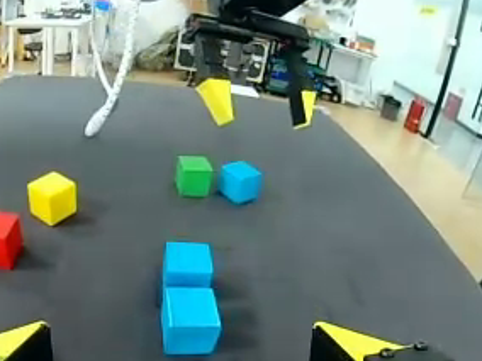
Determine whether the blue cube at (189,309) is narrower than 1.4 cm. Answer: No
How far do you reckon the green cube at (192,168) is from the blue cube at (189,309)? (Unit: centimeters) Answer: Best guess: 17.7 cm.
